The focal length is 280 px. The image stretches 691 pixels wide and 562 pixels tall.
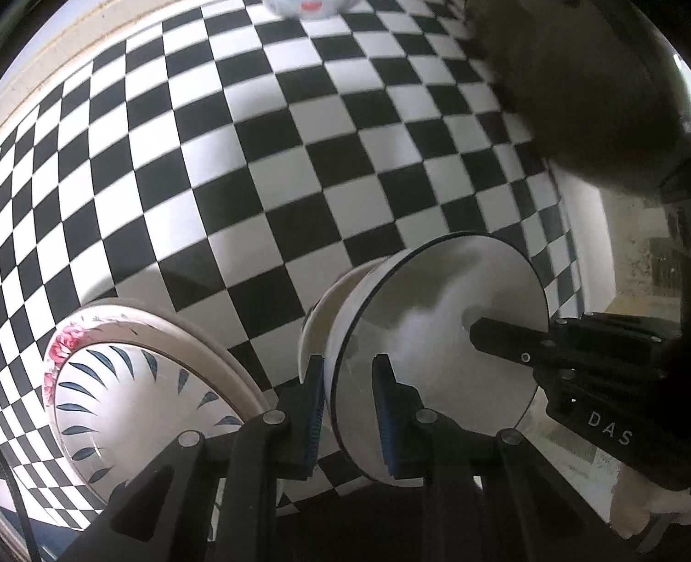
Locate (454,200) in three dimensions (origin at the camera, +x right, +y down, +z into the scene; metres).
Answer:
(0.099, -0.074, 0.233)

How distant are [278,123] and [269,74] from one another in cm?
5.6

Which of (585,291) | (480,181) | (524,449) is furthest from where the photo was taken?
(585,291)

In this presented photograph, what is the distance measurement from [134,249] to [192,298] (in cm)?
6.4

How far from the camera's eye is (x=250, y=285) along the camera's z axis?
0.633 feet

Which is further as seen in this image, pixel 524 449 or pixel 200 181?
pixel 200 181

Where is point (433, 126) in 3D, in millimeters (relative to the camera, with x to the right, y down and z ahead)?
(83, -148, 228)

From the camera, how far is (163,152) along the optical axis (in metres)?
0.171

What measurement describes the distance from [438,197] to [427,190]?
0.013 meters

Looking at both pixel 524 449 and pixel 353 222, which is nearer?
pixel 524 449

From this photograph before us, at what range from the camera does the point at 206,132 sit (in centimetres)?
17.9

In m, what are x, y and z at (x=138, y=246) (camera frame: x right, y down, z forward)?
(-0.158, -0.027, 0.169)

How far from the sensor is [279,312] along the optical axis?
0.650 feet

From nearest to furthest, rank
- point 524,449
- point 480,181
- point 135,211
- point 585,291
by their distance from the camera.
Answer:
1. point 524,449
2. point 135,211
3. point 480,181
4. point 585,291

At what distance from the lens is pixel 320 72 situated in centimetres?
20.0

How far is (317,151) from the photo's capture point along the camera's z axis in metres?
0.202

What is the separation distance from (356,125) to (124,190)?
201mm

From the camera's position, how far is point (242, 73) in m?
0.183

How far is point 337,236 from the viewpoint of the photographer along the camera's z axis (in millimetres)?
207

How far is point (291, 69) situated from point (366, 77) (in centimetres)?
7.0

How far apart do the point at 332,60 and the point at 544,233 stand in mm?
300

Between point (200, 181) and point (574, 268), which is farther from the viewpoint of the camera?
point (574, 268)

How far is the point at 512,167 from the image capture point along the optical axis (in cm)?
25.5
